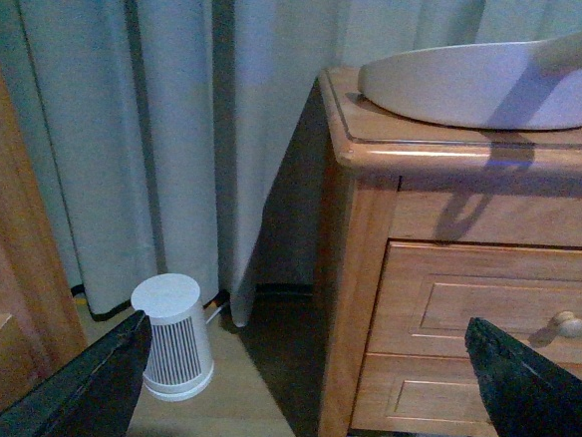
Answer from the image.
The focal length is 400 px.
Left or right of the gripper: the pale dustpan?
Right.
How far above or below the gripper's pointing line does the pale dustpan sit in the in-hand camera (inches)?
Up by 0.9 inches.
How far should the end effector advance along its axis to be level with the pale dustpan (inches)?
Approximately 9.7 inches.
